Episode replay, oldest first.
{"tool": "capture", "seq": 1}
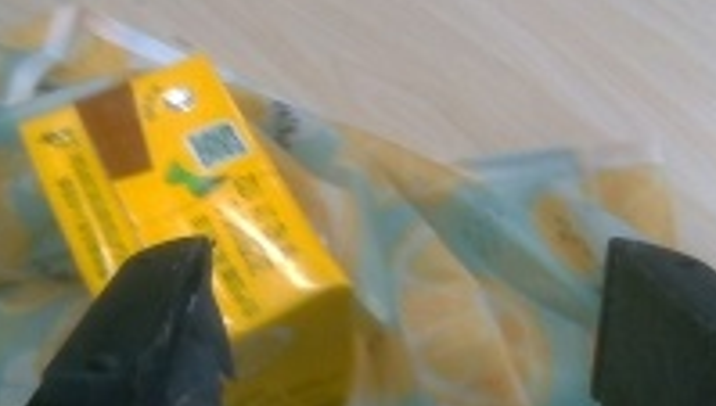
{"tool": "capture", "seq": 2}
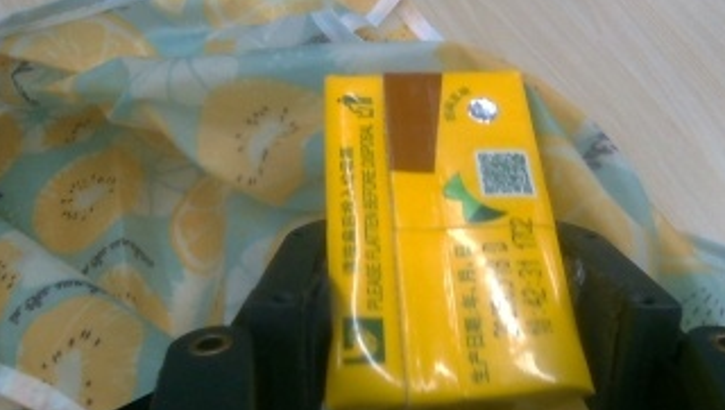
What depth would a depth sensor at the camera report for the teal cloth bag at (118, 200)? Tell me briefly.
Maybe 0.200 meters.

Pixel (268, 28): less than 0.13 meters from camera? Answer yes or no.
no

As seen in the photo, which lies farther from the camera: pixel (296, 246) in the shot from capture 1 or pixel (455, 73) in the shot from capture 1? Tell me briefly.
Pixel (455, 73) in the shot from capture 1 is deeper.

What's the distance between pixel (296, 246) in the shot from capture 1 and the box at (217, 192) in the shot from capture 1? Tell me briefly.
They're about 0.021 meters apart.

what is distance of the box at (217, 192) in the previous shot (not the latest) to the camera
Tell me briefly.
It's roughly 0.165 meters from the lens.

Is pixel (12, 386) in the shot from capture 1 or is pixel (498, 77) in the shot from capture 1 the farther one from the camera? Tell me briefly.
Pixel (498, 77) in the shot from capture 1, by depth.

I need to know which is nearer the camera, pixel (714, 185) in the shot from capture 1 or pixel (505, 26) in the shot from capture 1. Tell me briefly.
Pixel (714, 185) in the shot from capture 1 is nearer the lens.

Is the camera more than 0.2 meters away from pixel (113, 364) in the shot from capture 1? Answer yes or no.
no

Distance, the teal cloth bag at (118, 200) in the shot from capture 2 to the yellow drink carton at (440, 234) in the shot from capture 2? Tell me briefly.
About 0.158 meters apart.

